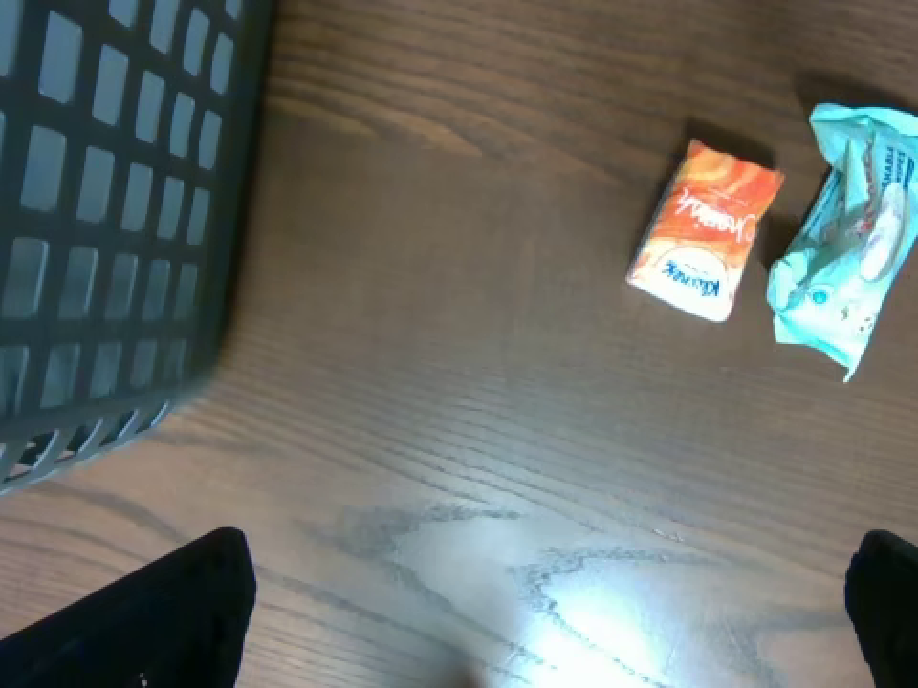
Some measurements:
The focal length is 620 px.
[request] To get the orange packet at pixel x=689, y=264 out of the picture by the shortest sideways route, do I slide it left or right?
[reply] right
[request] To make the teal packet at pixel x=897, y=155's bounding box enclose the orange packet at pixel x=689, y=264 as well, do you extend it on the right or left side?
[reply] left
